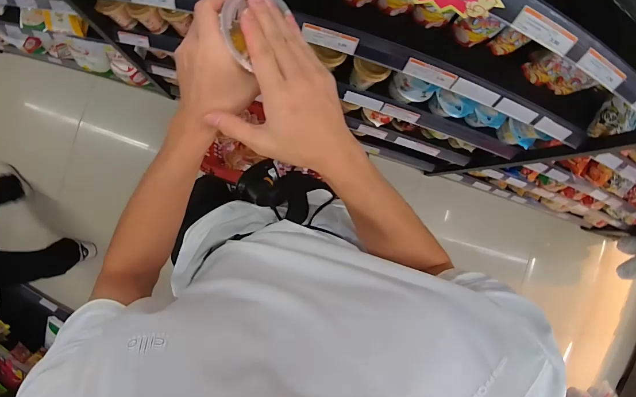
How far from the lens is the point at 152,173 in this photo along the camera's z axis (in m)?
0.333

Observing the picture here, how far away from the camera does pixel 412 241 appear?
40.5cm

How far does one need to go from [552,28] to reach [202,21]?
402mm

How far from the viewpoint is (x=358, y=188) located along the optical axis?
0.359 meters

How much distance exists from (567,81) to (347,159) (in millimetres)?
524

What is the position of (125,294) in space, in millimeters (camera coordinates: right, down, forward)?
(-200, 109, 328)

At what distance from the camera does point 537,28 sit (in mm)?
333

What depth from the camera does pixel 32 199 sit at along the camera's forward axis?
115.1 cm

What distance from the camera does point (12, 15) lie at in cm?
74.3

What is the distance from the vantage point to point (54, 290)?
1188 mm

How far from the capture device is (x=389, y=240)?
395 mm

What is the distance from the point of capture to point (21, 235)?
1.049 m

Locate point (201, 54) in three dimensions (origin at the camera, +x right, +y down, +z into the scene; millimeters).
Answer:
(-99, -123, 273)

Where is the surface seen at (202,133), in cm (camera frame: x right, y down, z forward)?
(-11.1, -6.2, 32.2)
